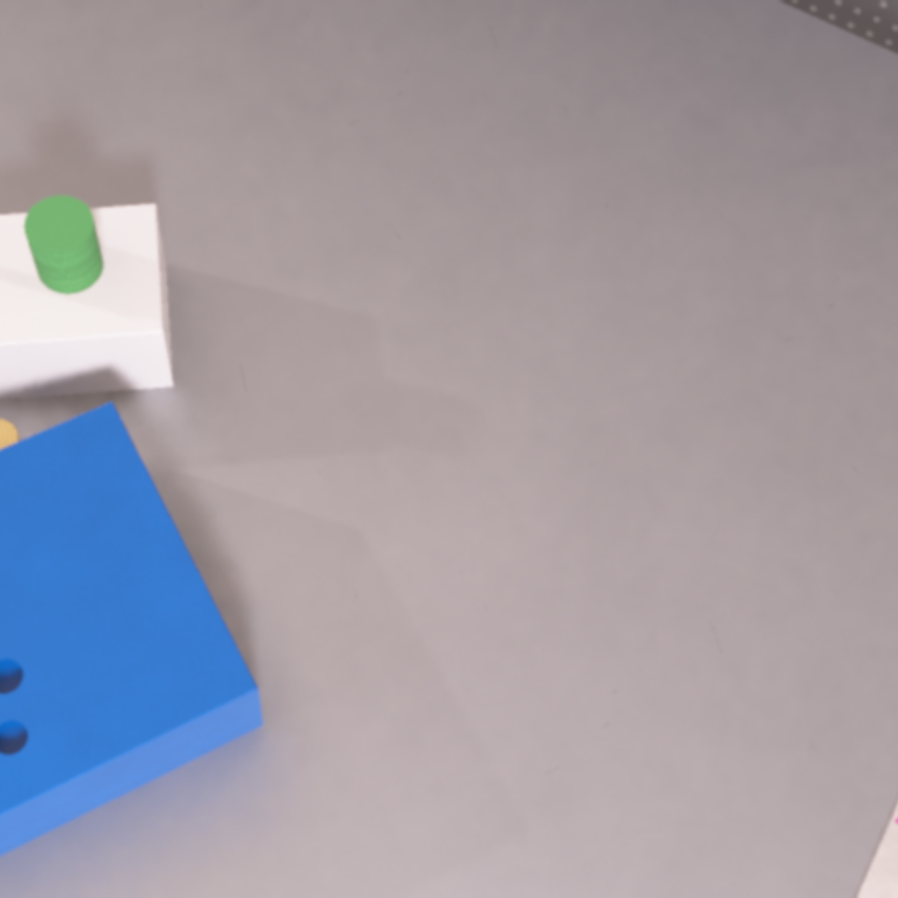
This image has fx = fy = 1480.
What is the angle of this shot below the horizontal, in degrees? 63
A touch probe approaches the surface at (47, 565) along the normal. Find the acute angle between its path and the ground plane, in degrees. 90
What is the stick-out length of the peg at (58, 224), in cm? 2.8
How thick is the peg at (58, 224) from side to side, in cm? 2.6
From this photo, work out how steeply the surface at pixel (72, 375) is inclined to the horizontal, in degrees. 90
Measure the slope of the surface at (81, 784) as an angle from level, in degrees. 89
